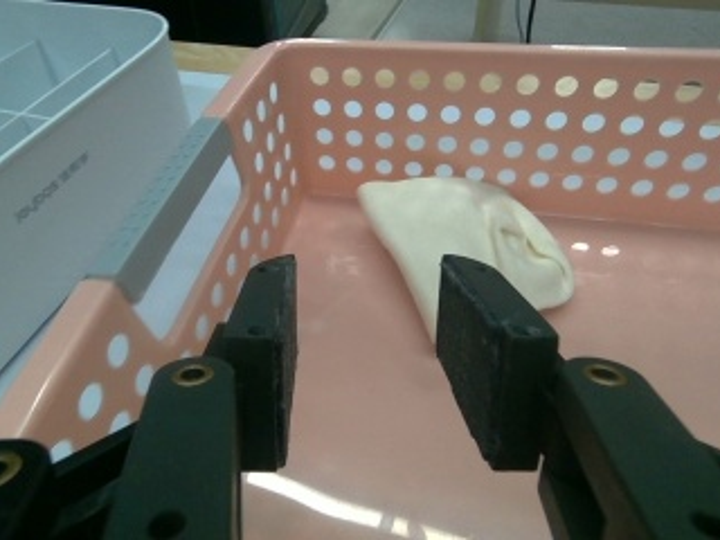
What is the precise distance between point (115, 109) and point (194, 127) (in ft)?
0.251

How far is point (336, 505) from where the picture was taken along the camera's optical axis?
16.5 centimetres

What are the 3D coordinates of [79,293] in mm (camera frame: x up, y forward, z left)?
(-6, 125, 74)

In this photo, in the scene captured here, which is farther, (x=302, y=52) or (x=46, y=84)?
(x=46, y=84)

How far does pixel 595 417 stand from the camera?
2.47 inches

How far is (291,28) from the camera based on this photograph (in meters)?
1.729

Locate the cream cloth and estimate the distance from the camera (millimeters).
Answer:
[466, 230], 216 millimeters

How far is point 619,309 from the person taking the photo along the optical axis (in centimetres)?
21.3

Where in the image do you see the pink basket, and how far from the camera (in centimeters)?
(552,102), 21.2 centimeters

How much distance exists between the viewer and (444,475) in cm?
17.0

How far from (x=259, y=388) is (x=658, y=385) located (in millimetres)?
174

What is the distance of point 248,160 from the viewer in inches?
7.75

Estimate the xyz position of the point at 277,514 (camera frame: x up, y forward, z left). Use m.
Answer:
(-0.083, 0.164, 0.028)

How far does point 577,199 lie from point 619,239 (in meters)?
0.027

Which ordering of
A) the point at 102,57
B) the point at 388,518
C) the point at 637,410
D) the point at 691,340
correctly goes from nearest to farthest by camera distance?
the point at 637,410
the point at 388,518
the point at 691,340
the point at 102,57

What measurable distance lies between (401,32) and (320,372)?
2.013 metres

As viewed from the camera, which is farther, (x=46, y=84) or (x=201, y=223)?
(x=46, y=84)

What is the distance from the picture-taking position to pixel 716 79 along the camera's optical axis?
19.5cm

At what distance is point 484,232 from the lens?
21.6 cm
